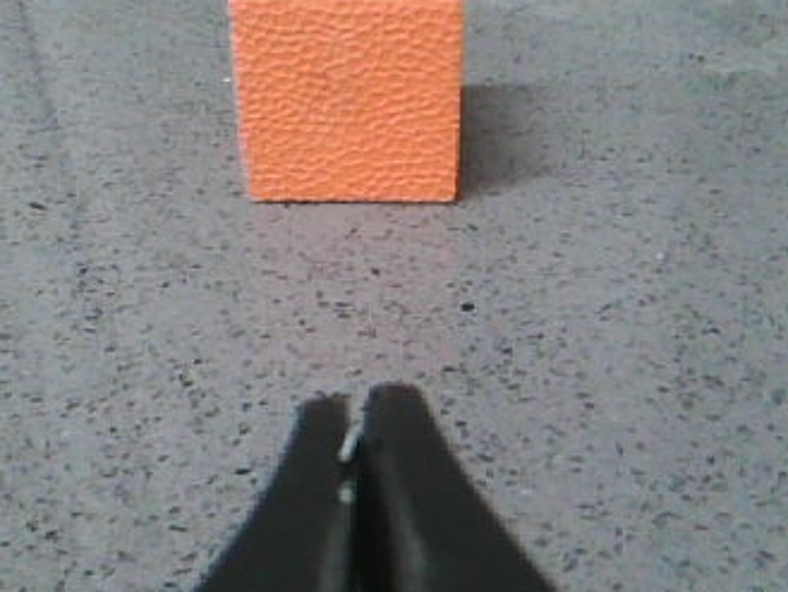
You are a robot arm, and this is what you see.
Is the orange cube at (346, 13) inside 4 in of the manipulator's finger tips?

No

